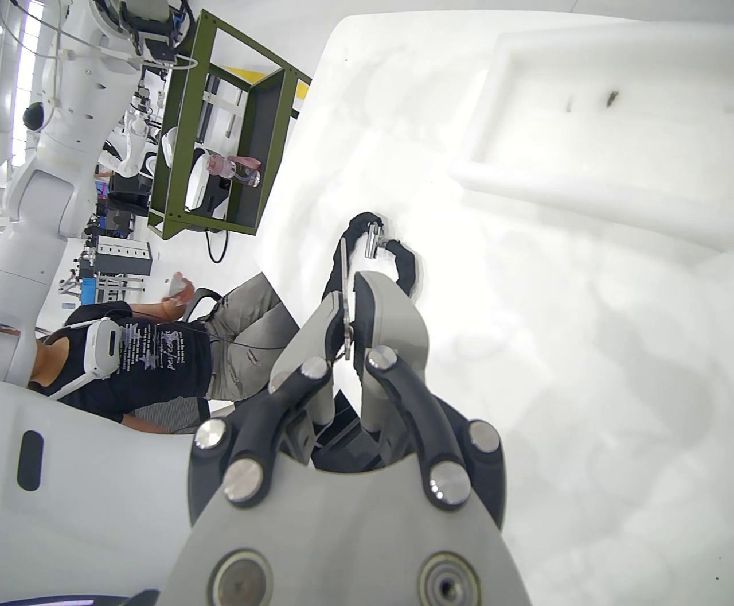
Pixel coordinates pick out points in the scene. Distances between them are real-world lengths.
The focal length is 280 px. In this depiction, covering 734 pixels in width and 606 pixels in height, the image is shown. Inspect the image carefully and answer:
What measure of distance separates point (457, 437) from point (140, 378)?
3.272ft

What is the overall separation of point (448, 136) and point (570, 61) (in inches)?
6.05

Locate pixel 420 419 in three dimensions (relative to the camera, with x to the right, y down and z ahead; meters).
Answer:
(0.016, 0.033, 0.070)

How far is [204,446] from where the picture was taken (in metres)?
0.068

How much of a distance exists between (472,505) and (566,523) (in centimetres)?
33.1

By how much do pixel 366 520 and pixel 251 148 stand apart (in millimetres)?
1495

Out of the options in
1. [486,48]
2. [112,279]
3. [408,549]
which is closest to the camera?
[408,549]

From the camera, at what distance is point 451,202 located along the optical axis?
0.365 m

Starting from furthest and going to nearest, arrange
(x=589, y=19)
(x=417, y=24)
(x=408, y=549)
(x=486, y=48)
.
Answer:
(x=417, y=24) → (x=486, y=48) → (x=589, y=19) → (x=408, y=549)

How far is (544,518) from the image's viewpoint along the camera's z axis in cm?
26.5

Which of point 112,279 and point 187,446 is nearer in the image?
point 187,446

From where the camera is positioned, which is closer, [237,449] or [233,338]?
[237,449]

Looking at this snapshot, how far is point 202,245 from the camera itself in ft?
9.220

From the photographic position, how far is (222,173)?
1.106 m

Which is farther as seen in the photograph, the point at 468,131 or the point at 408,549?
the point at 468,131

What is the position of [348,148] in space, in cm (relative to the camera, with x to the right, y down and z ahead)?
(-1.6, -27.5, 51.5)

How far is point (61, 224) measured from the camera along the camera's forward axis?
0.413m

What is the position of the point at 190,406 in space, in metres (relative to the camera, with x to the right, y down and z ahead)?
(-0.636, 0.431, 1.023)

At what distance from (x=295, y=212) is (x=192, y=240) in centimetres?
301.0

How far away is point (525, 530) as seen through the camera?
276 millimetres

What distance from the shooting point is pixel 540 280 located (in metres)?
0.287

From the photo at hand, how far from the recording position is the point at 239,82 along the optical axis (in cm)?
117.9

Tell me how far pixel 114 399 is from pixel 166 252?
3.872 meters
